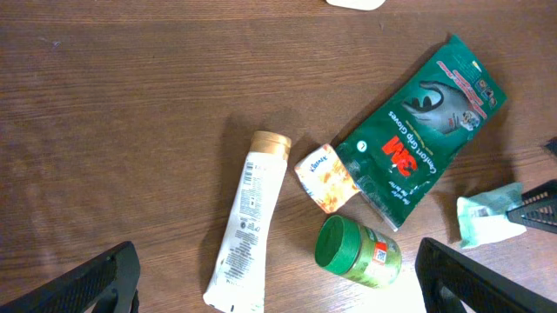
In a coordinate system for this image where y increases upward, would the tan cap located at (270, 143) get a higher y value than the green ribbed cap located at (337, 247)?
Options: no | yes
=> yes
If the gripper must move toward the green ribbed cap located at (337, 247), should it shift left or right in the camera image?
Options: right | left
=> right
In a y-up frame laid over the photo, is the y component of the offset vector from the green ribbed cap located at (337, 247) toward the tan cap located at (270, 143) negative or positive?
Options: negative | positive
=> positive
